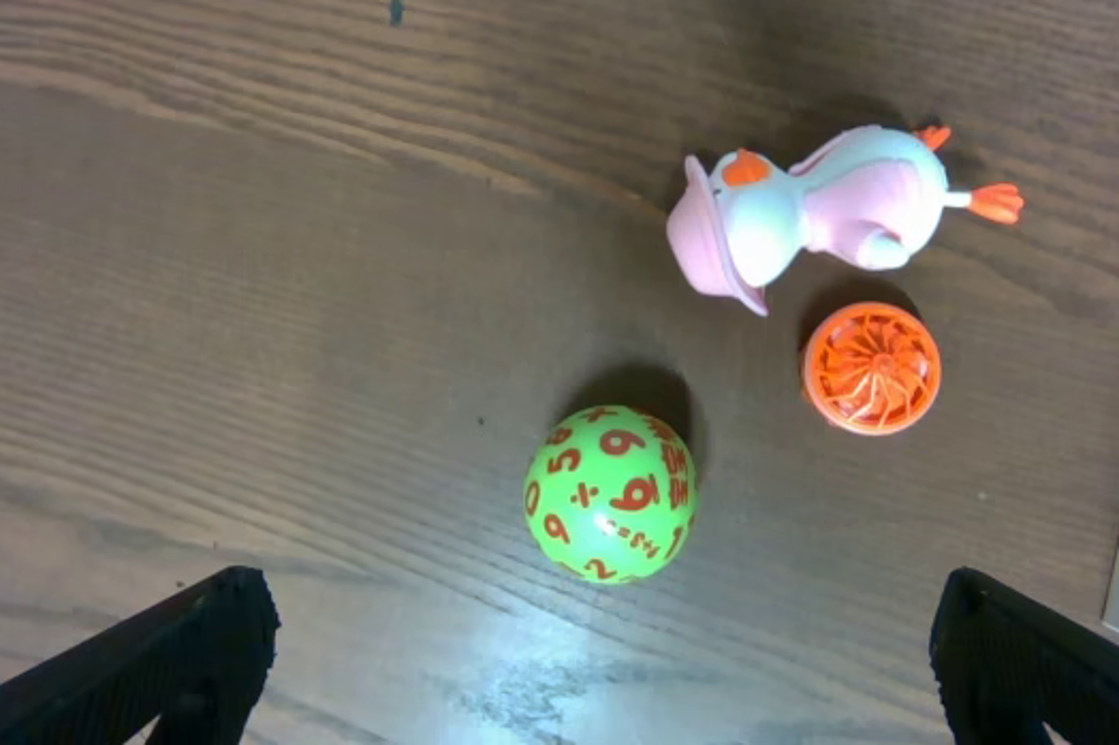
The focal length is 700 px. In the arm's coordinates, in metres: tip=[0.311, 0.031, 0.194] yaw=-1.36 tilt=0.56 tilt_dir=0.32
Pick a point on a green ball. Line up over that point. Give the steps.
Green ball: pixel (611, 487)
Where the gripper would land: (614, 501)
Offset right in the picture ≈ -0.001 m
Offset up in the picture ≈ 0.004 m
Picture right, in the arm's axes = (cos(yaw), sin(yaw)) = (cos(-1.36), sin(-1.36)) = (0.209, -0.978)
Picture up, in the arm's axes = (-sin(yaw), cos(yaw)) = (0.978, 0.209)
Move = offset right × picture right + offset up × picture up = -0.001 × (0.209, -0.978) + 0.004 × (0.978, 0.209) = (0.004, 0.002) m
Goal = tip + move = (0.311, 0.031) + (0.004, 0.002) = (0.315, 0.033) m
Length of the move = √(0.004² + 0.002²) = 0.004 m
Lined up before the move (within 0.02 m)? 0.004 < 0.02, so yes
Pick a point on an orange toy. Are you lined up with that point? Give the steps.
Orange toy: pixel (872, 357)
Where the gripper would land: (614, 501)
Offset right in the picture ≈ 0.099 m
Offset up in the picture ≈ 0.053 m
Picture right, in the arm's axes = (cos(yaw), sin(yaw)) = (cos(-1.36), sin(-1.36)) = (0.209, -0.978)
Picture up, in the arm's axes = (-sin(yaw), cos(yaw)) = (0.978, 0.209)
Move = offset right × picture right + offset up × picture up = 0.099 × (0.209, -0.978) + 0.053 × (0.978, 0.209) = (0.073, -0.086) m
Goal = tip + move = (0.311, 0.031) + (0.073, -0.086) = (0.384, -0.055) m
Length of the move = √(0.073² + (-0.086)²) = 0.113 m
Lined up (within 0.02 m)? 0.113 ≥ 0.02, so no
